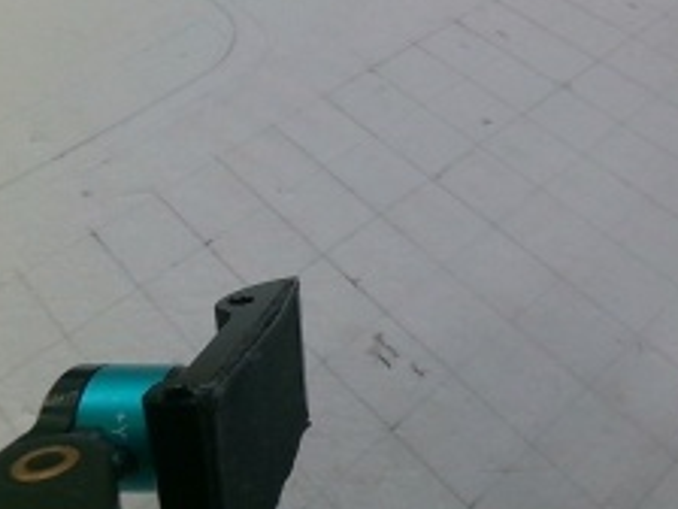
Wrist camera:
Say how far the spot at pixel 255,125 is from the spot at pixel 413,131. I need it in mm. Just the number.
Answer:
47
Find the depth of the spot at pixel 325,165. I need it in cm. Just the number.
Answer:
19.3
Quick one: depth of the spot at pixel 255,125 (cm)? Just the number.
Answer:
20.5
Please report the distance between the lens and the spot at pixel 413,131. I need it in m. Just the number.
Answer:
0.199
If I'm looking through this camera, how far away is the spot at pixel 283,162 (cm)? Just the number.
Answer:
19.5
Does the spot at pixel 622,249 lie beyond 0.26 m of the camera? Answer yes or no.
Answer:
No.
